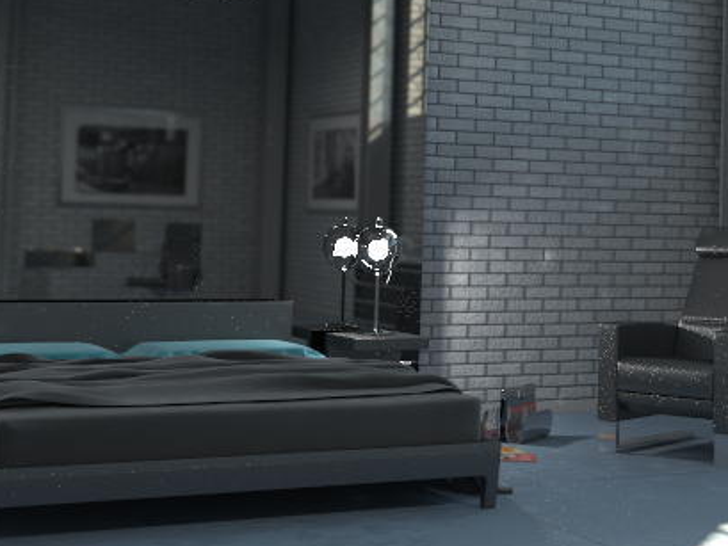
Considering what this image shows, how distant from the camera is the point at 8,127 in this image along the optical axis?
770 cm

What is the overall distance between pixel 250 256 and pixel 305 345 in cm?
55

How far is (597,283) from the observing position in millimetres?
9173

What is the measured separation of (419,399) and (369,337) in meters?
1.94

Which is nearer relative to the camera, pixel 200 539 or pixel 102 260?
pixel 200 539

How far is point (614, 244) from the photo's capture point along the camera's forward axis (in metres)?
9.21

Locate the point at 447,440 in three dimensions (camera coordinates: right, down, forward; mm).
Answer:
(322, 633, 6088)

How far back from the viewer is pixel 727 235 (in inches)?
314

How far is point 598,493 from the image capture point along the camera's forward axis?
6504 millimetres

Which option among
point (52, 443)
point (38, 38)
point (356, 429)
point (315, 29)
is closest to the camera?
point (52, 443)

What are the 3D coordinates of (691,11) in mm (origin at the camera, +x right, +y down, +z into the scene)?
(1978, -1581, 9351)

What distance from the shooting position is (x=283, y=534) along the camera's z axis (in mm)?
5676

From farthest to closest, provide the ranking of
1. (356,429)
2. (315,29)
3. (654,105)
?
1. (654,105)
2. (315,29)
3. (356,429)

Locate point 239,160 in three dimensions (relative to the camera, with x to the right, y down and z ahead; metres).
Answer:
(-0.63, -0.57, 8.14)

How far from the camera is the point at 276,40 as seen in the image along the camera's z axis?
8.19 meters

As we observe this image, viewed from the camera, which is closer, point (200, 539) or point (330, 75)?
point (200, 539)

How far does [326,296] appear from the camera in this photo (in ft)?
27.4

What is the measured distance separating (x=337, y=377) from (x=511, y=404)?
1.90 metres

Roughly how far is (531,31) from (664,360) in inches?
94.5

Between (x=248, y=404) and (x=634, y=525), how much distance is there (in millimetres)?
1480

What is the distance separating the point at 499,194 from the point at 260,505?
10.5ft

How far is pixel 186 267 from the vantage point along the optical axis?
807 cm
